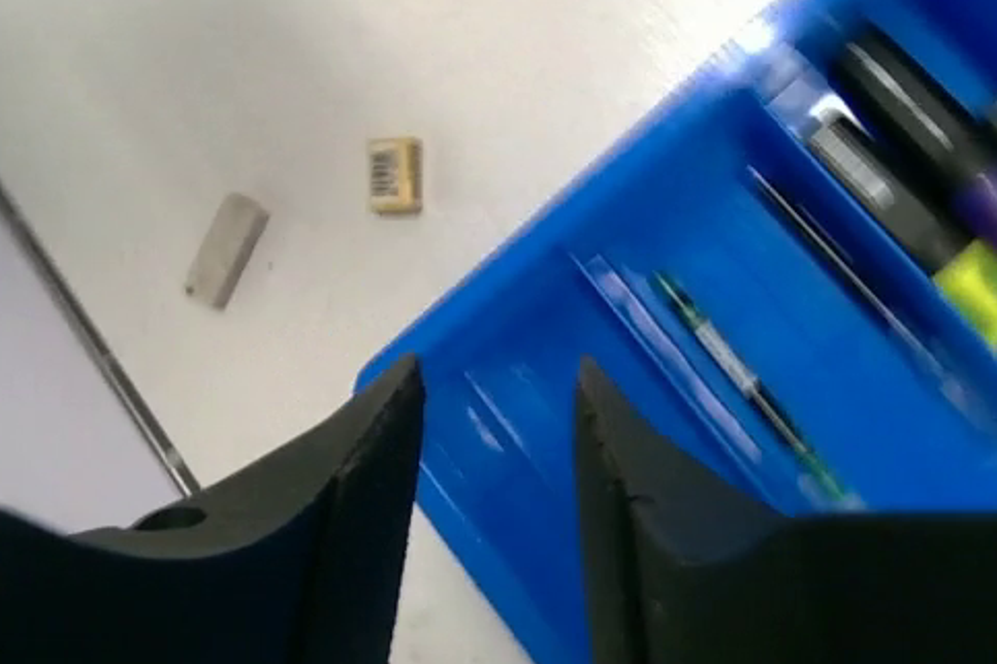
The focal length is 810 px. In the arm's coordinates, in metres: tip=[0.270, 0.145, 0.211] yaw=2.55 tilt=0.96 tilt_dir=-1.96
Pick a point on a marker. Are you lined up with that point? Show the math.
Marker: at (698, 322)
Where the gripper would land if it went straight down: (643, 345)
Gap right in the picture ≈ 0.023 m
Gap up in the picture ≈ 0.009 m
Picture right, in the arm's axes = (cos(yaw), sin(yaw)) = (cos(2.55), sin(2.55)) = (-0.830, 0.558)
Picture up, in the arm's axes = (-sin(yaw), cos(yaw)) = (-0.558, -0.830)
Move = gap right × picture right + gap up × picture up = 0.023 × (-0.830, 0.558) + 0.009 × (-0.558, -0.830) = (-0.024, 0.005) m
Goal = tip + move = (0.270, 0.145) + (-0.024, 0.005) = (0.246, 0.150) m
Length of the move = √((-0.024)² + 0.005²) = 0.025 m
Lined up (within 0.02 m)? 0.025 ≥ 0.02, so no
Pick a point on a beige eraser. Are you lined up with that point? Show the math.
Beige eraser: at (395, 157)
Where the gripper would land if it went straight down: (643, 345)
Gap right in the picture ≈ -0.109 m
Gap up in the picture ≈ 0.082 m
Picture right, in the arm's axes = (cos(yaw), sin(yaw)) = (cos(2.55), sin(2.55)) = (-0.830, 0.558)
Picture up, in the arm's axes = (-sin(yaw), cos(yaw)) = (-0.558, -0.830)
Move = gap right × picture right + gap up × picture up = -0.109 × (-0.830, 0.558) + 0.082 × (-0.558, -0.830) = (0.045, -0.129) m
Goal = tip + move = (0.270, 0.145) + (0.045, -0.129) = (0.315, 0.016) m
Length of the move = √(0.045² + (-0.129)²) = 0.137 m
Lined up (within 0.02 m)? 0.137 ≥ 0.02, so no
